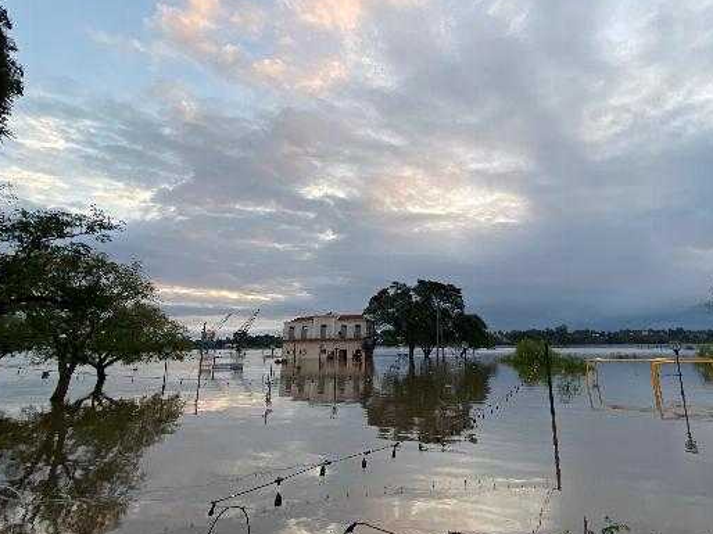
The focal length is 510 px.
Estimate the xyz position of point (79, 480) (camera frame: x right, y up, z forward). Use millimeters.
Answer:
(-9604, -7428, 19866)

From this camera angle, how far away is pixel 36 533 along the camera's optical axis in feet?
46.8

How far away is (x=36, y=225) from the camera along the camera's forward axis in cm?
2221

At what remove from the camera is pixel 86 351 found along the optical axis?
48.3 m

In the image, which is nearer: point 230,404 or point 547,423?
point 547,423

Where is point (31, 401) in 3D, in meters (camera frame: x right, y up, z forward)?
(-27.98, -11.44, 48.92)

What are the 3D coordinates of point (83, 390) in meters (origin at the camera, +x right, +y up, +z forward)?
(-31.23, -14.01, 64.56)

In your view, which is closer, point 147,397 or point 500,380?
point 147,397

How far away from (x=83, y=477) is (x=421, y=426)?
1695cm

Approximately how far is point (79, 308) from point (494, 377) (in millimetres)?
60822

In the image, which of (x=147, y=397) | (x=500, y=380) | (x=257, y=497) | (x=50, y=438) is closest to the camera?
(x=257, y=497)

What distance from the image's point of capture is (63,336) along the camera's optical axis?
44.6 meters

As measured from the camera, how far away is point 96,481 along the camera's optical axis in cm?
1962

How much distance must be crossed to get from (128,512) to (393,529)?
773cm

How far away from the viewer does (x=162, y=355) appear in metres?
54.1

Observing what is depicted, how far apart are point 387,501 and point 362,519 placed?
164 cm

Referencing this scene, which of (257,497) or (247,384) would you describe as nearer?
(257,497)

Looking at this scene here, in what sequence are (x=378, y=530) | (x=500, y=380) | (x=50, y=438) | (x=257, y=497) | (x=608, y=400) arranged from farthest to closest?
(x=500, y=380)
(x=608, y=400)
(x=50, y=438)
(x=257, y=497)
(x=378, y=530)

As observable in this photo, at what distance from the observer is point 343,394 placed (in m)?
50.3

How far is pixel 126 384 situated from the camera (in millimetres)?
73317

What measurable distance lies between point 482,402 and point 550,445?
17.9m

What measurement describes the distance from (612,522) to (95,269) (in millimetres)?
37776

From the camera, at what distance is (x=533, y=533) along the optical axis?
1303 centimetres
